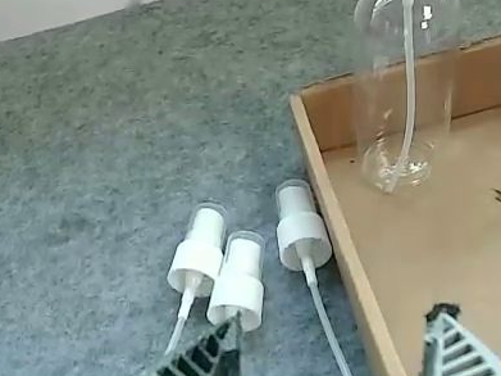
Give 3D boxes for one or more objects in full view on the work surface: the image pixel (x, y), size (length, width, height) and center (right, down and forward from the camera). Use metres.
1. white spray pump: [238, 289], [0.044, 0.023, 0.020], [-0.002, 0.041, 0.250] m

